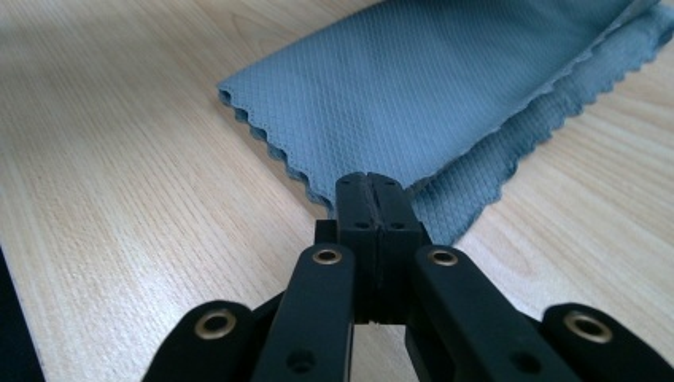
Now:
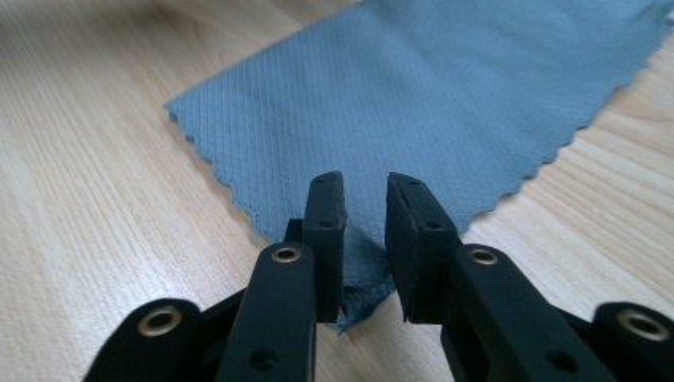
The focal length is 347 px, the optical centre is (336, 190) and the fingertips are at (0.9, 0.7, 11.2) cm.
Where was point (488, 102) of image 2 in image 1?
[516, 89]
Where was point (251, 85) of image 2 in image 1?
[299, 65]
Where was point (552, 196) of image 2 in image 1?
[582, 171]
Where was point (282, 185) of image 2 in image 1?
[333, 153]
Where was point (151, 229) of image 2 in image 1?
[211, 200]
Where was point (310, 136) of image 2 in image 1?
[355, 112]
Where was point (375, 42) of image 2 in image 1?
[409, 31]
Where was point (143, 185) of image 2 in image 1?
[198, 159]
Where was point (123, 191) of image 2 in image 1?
[178, 165]
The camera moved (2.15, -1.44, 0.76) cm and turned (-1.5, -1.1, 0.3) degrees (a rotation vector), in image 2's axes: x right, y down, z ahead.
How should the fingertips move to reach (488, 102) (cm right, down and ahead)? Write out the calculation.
Same point in image 1: (516, 89)
Lens distortion: small
Corrected for the turn = (516, 89) rotated by (1.5, 1.1, -0.3) degrees = (525, 77)
Shift in x = 525 - 488 = 37 px
Pixels from centre = 525 - 336 = 189 px
Depth = (focal length × move right - pixels from centre × move ahead) / shift = (347 × 2.15 - 189 × 0.76) / 37 = (746.05 - 143.64) / 37 = 602.41 / 37 = 16.3 cm
Right of the camera = (x - centre x) × depth / focal length = (488 - 336) × 16.3 / 347 = 7.1 cm
Down from the camera = (y - centre y) × depth / focal length = (102 - 190) × 16.3 / 347 = -4.1 cm
Offset = (right, down, depth) - fingertips = (7.1, -4.1, 16.3) - (0.9, 0.7, 11.2) = (6.2, -4.8, 5.1) cm
Is that point where the fingertips would close? no
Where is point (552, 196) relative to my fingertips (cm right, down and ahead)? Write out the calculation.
Same point in image 1: (582, 171)
Lens distortion: small
Corrected for the turn = (582, 171) rotated by (1.5, 1.1, -0.3) degrees = (592, 160)
Shift in x = 592 - 552 = 40 px
Pixels from centre = 592 - 336 = 256 px
Depth = (focal length × move right - pixels from centre × move ahead) / shift = (347 × 2.15 - 256 × 0.76) / 40 = (746.05 - 194.56) / 40 = 551.49 / 40 = 13.8 cm
Right of the camera = (x - centre x) × depth / focal length = (552 - 336) × 13.8 / 347 = 8.6 cm
Down from the camera = (y - centre y) × depth / focal length = (196 - 190) × 13.8 / 347 = 0.2 cm
Offset = (right, down, depth) - fingertips = (8.6, 0.2, 13.8) - (0.9, 0.7, 11.2) = (7.7, -0.5, 2.6) cm
Is that point where the fingertips would close? no
